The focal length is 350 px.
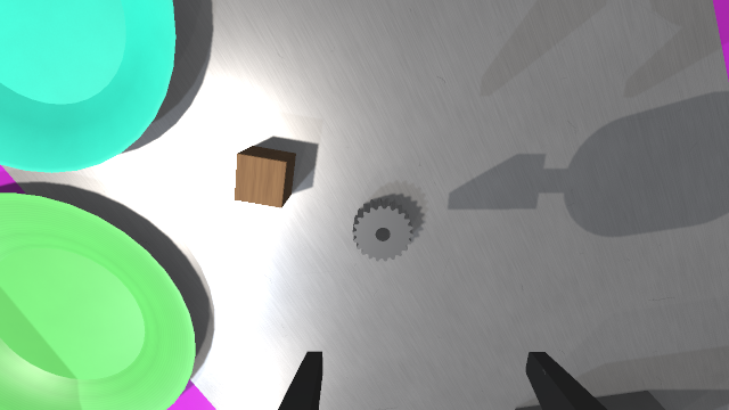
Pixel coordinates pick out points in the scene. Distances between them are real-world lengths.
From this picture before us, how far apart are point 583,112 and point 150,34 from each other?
0.260m

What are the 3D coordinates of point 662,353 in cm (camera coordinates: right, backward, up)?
(23.7, -27.7, -11.9)

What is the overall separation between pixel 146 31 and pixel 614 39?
10.63 inches

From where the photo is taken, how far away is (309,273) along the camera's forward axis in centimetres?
25.7

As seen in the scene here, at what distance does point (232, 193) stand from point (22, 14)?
0.498 feet

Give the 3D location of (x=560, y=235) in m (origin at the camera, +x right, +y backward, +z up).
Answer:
(0.139, -0.245, -0.021)

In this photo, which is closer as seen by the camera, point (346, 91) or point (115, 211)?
point (346, 91)

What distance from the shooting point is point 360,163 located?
230 mm

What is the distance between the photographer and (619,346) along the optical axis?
10.85 inches

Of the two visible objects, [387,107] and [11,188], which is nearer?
[387,107]

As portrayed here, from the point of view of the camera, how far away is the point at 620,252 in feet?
0.818

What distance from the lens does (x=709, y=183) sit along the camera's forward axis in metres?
0.233

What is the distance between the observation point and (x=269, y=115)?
22.1 centimetres

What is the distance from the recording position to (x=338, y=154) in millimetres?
228

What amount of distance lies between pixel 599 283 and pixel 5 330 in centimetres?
45.5

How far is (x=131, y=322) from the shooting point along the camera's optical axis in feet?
0.876
